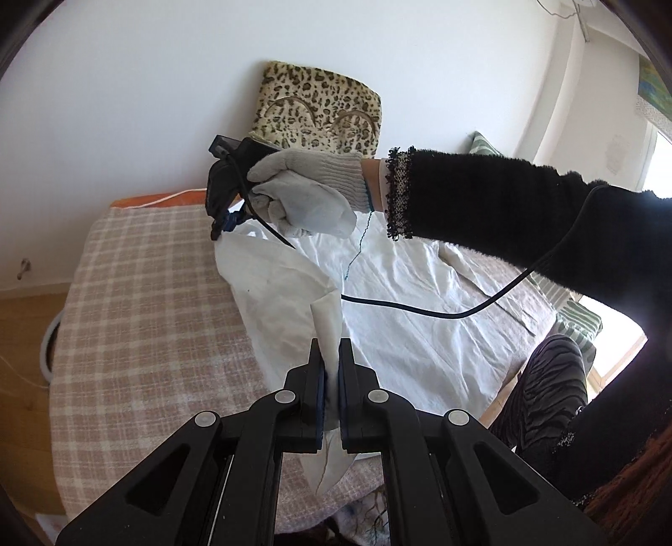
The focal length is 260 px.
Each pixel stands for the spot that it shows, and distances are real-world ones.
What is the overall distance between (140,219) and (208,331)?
312mm

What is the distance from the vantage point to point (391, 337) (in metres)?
0.339

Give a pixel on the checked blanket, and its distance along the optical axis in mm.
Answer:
(147, 315), 259 mm

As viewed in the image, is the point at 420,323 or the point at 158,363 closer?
the point at 158,363

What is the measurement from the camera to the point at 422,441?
54 millimetres

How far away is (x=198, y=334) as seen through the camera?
0.269 metres

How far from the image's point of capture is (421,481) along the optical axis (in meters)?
0.042

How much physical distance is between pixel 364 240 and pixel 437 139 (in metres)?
0.621

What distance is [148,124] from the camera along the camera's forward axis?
0.398 metres

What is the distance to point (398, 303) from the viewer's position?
396 mm

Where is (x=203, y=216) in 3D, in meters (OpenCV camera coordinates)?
(-0.255, -0.119, 0.450)

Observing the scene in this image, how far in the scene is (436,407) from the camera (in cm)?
27.4

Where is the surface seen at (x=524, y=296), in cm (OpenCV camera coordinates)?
(61.5, 6.3, 64.2)

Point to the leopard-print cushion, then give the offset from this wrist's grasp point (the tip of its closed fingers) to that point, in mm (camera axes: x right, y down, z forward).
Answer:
(319,109), offset (-31, -457, 415)

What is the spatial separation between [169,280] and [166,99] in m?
0.440

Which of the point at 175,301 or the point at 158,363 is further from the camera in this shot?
the point at 175,301

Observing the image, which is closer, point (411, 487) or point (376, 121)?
point (411, 487)

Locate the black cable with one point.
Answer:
[434, 314]

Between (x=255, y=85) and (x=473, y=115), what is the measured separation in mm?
854

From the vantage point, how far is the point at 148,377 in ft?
0.673
